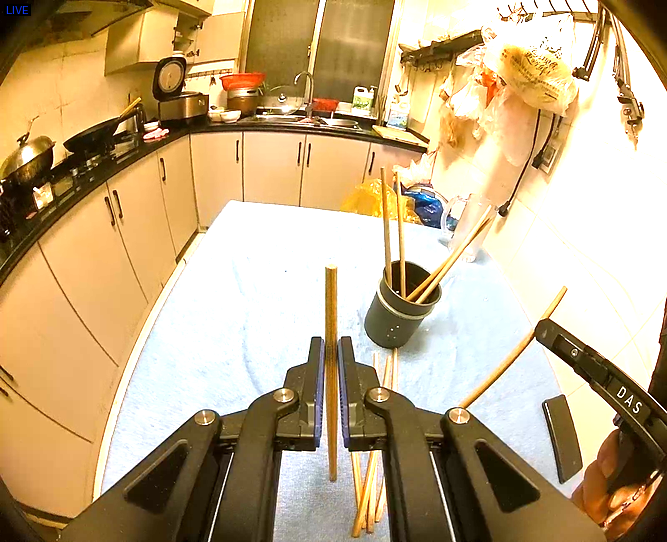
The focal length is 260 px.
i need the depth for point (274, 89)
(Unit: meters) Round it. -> 1.5 metres
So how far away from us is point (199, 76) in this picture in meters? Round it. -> 1.3 metres
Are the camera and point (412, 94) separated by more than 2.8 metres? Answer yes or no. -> No
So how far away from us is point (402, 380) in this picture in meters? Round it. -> 0.3 metres
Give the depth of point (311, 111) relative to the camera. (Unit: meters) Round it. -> 1.5 metres
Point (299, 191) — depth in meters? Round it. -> 1.5 metres
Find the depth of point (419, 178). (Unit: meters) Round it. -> 1.2 metres
